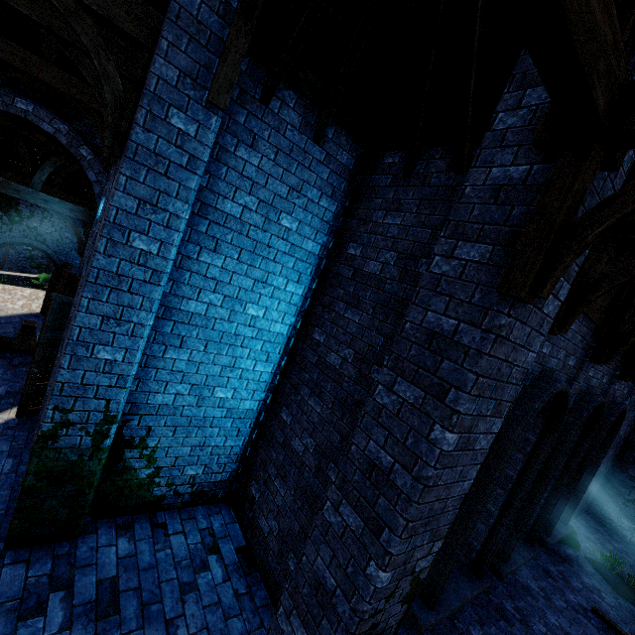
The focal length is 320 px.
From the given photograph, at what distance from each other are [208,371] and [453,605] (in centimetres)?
568

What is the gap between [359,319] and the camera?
4.78m

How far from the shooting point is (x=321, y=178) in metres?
5.21

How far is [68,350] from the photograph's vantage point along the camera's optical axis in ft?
12.6

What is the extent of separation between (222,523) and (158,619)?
5.88 ft

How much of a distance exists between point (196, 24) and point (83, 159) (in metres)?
9.00

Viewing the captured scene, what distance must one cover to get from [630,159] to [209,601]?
7.37 meters

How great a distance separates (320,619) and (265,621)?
1.71 meters

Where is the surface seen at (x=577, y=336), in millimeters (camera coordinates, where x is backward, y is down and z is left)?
(-5473, 333, -4489)

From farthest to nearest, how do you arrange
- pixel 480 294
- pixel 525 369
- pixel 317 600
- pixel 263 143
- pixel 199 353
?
pixel 199 353, pixel 263 143, pixel 317 600, pixel 525 369, pixel 480 294

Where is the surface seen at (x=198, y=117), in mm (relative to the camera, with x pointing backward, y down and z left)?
(-3785, -2383, 1414)

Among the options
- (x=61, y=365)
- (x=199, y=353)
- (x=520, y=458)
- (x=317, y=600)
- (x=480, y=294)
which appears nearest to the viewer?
(x=480, y=294)

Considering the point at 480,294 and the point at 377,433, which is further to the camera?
the point at 377,433

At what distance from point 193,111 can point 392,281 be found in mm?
3239

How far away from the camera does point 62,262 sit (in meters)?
17.9

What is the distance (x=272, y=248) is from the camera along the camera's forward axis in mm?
5137

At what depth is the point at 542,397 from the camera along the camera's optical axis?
4.77m

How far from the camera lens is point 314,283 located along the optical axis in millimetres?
5754

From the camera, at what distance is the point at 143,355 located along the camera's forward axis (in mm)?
4590

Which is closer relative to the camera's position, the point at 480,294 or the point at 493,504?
the point at 480,294

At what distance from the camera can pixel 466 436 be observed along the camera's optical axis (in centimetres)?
307

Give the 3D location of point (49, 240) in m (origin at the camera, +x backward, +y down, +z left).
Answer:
(-17.34, -4.20, 14.66)

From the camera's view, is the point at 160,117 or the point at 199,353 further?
the point at 199,353
